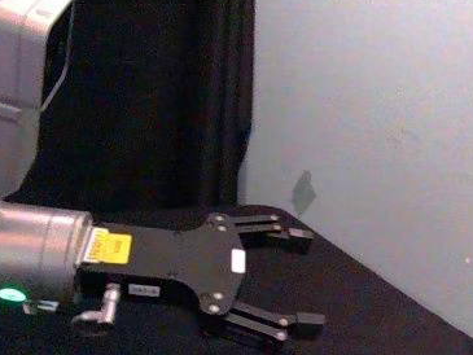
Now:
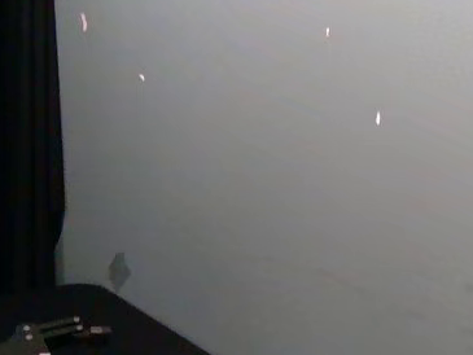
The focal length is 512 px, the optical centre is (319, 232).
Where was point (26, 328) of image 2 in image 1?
[219, 218]
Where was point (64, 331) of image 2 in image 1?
[260, 228]
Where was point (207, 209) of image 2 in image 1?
[417, 117]
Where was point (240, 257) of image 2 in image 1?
[455, 175]
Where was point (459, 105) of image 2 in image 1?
out of view
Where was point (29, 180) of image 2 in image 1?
[220, 94]
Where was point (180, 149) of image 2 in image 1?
[389, 46]
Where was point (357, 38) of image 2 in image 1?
out of view
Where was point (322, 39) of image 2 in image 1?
out of view
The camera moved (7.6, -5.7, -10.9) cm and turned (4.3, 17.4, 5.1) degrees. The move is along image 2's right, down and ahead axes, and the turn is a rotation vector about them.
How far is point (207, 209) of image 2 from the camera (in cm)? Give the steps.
Same point in image 1: (417, 117)
Lens distortion: small
With the camera's turn undone = (417, 117) rotated by (-4.3, -17.4, -5.1) degrees = (251, 157)
Disparity in y = 157 − 209 = -52 px
Pixels from centre = 157 − 232 = -75 px
Depth = (focal length × move down − pixels from centre × move ahead) ÷ disparity = (512 × (-5.7) − (-75) × (-10.9)) ÷ (-52) = (-2918.4 − 817.5) ÷ (-52) = -3735.9 ÷ (-52) = 71.8 cm
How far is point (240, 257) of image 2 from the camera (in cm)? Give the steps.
Same point in image 1: (455, 175)
Lens distortion: small
With the camera's turn undone = (455, 175) rotated by (-4.3, -17.4, -5.1) degrees = (293, 210)
Disparity in x = 293 − 240 = 53 px
Pixels from centre = 293 − 319 = -26 px
Depth = (focal length × move right − pixels from centre × move ahead) ÷ disparity = (512 × 7.6 − (-26) × (-10.9)) ÷ 53 = (3891.2 − 283.4) ÷ 53 = 3607.8 ÷ 53 = 68.1 cm
